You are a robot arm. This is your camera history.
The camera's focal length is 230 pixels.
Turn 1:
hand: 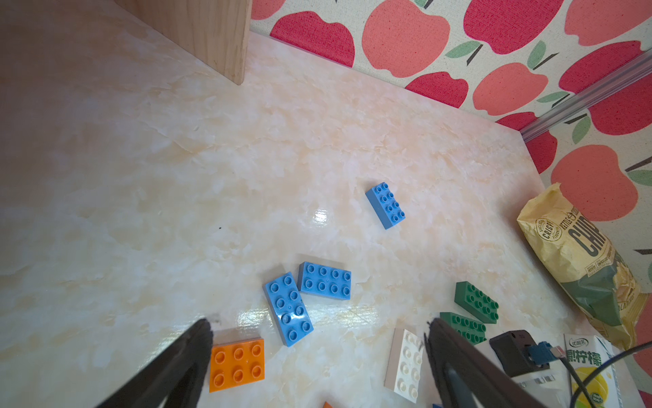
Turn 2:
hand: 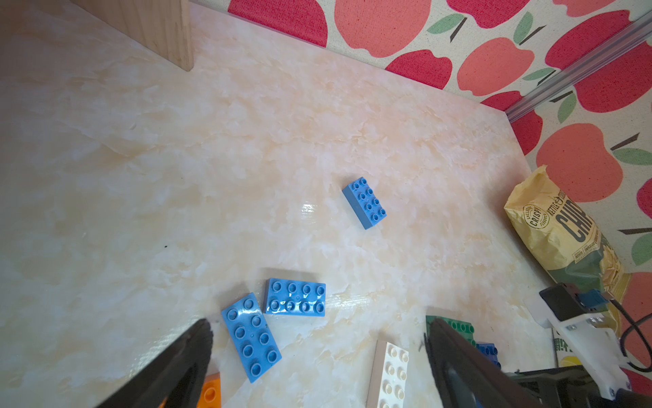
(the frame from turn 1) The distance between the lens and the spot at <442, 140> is 51.6 cm.
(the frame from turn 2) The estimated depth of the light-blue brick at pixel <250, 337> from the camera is 21.1 cm.
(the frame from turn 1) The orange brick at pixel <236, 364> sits 21.3 cm from the camera.
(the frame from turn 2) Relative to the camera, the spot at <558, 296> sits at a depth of 23.7 cm.
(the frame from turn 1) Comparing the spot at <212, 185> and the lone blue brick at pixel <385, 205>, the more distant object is the lone blue brick at pixel <385, 205>.
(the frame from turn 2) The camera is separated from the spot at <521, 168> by 57.9 cm.
